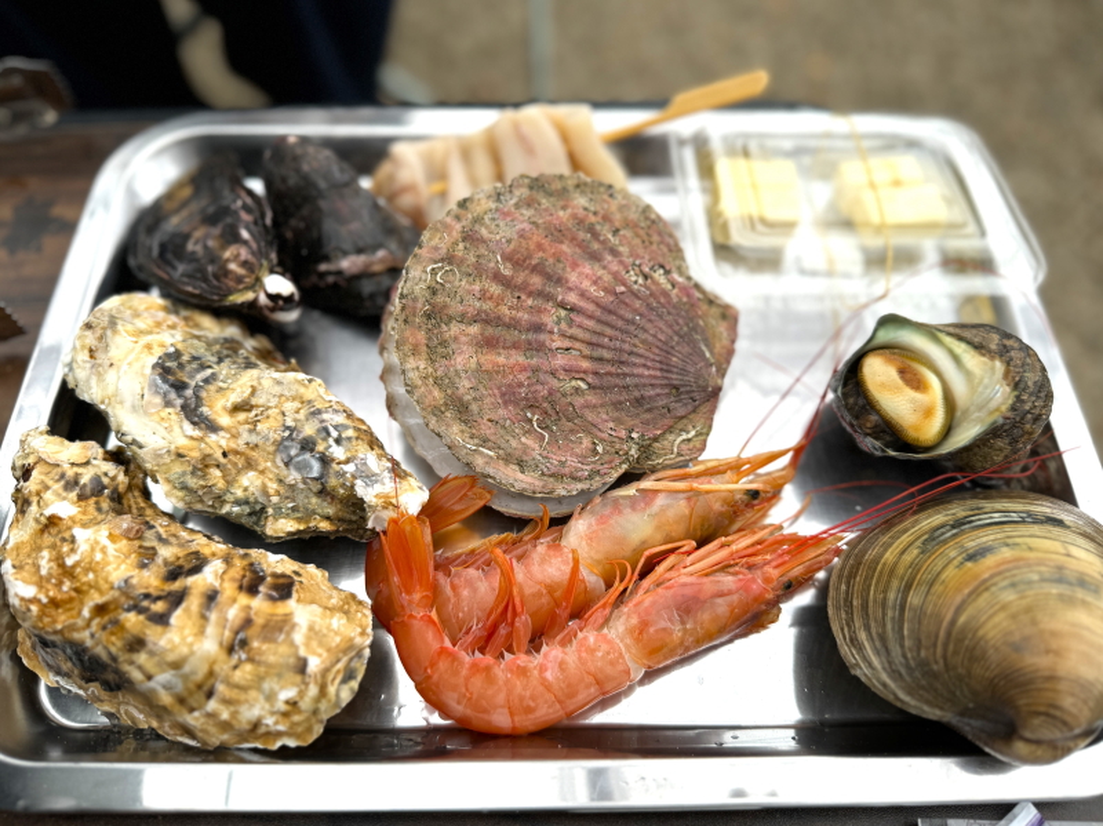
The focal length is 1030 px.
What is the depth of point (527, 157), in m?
0.403
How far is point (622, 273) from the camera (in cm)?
34.8
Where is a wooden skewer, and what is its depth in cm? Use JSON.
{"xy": [683, 108], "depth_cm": 43.3}
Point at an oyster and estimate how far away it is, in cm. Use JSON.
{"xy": [235, 424], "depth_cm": 31.4}
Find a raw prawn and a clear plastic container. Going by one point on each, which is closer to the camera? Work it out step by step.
Raw prawn: at (596, 636), depth ~ 32.4 cm
Clear plastic container: at (847, 204), depth ~ 41.2 cm
Compare the depths: 32.4 < 41.2
Answer: raw prawn
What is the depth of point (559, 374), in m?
0.334
